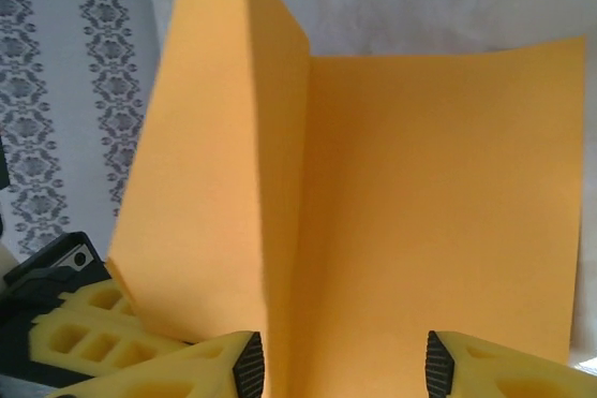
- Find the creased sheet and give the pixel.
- (x=430, y=210)
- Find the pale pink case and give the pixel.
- not in the image
